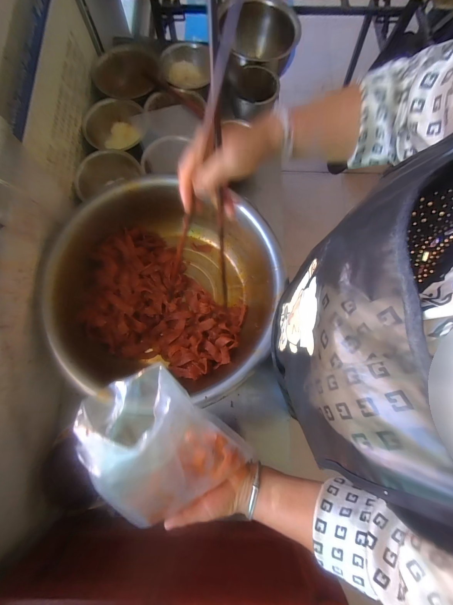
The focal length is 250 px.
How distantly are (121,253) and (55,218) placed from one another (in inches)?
6.66

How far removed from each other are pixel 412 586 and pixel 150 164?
948 millimetres

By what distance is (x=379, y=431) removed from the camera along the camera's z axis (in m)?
0.17

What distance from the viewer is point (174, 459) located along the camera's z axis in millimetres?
274

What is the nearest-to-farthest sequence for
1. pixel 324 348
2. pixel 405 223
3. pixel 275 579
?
pixel 405 223 < pixel 324 348 < pixel 275 579

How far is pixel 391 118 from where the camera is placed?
0.983 feet

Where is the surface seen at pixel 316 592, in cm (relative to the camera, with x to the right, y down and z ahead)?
(16.0, 51.6, 44.7)

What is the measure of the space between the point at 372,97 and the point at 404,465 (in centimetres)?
37.7

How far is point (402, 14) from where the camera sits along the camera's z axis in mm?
1004

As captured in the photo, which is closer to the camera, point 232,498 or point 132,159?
point 232,498

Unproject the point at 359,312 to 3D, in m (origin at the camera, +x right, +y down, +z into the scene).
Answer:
(0.091, 0.007, 0.171)

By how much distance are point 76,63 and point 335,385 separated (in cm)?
109.5

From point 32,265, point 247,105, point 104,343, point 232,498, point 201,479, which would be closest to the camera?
point 201,479

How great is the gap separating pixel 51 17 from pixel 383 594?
125.1 centimetres

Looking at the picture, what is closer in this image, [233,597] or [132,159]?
[233,597]

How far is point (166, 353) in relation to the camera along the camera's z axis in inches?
26.27

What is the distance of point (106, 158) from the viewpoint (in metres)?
0.75

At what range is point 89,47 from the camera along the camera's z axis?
0.79 m

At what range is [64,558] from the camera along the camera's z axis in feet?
1.57

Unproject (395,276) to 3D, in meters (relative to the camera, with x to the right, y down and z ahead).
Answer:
(0.098, -0.015, 0.145)

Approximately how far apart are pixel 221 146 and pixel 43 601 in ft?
2.33

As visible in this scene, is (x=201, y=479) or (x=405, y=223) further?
(x=201, y=479)

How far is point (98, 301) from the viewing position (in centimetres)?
66.5
